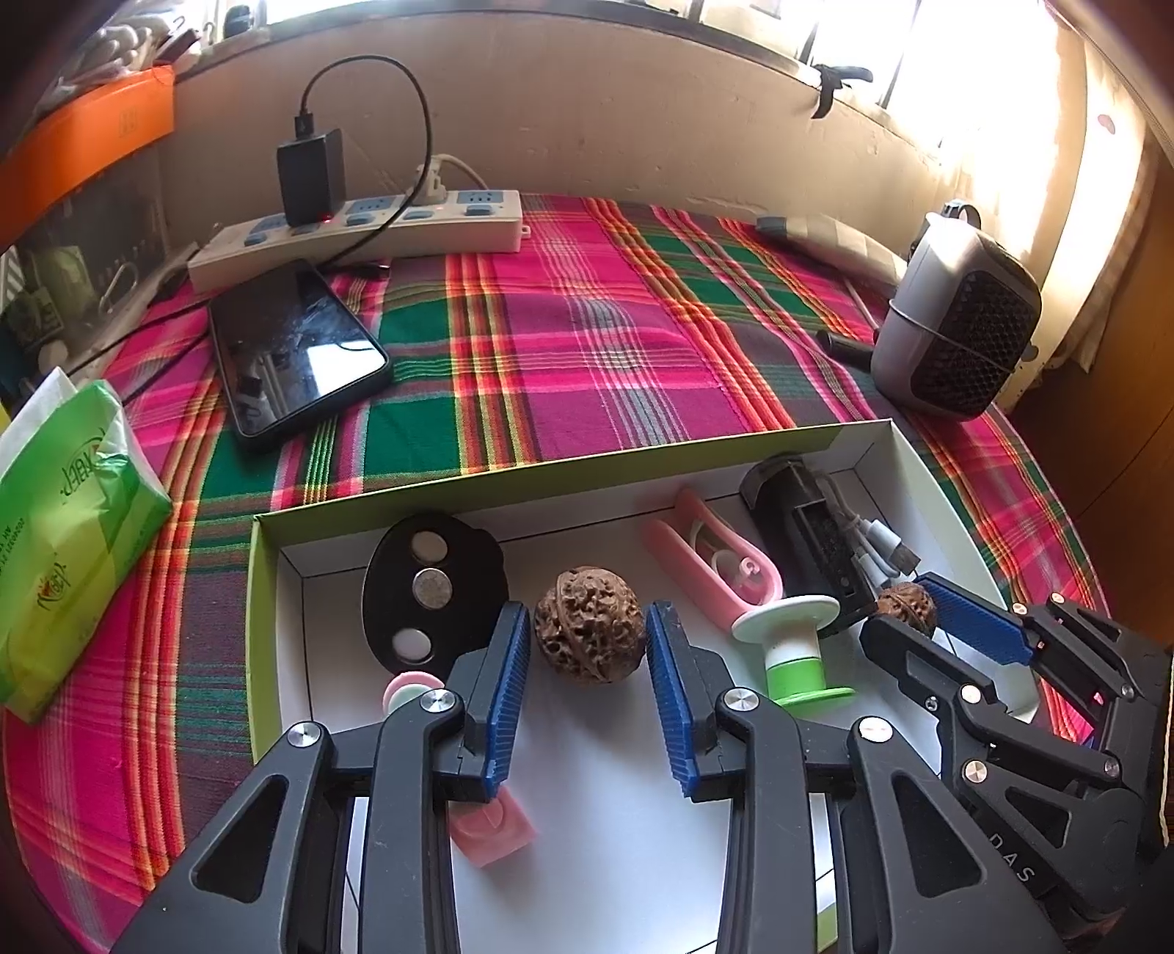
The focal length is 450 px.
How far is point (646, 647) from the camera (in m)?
0.111
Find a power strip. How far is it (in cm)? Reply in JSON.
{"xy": [475, 220], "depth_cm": 24.5}
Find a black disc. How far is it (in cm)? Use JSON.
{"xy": [434, 584], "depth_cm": 10.5}
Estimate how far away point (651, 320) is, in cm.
23.3
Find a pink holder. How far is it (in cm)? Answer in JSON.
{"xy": [486, 833], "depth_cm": 7.8}
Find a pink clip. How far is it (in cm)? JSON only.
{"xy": [723, 571], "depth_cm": 13.6}
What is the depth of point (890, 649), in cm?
11.9
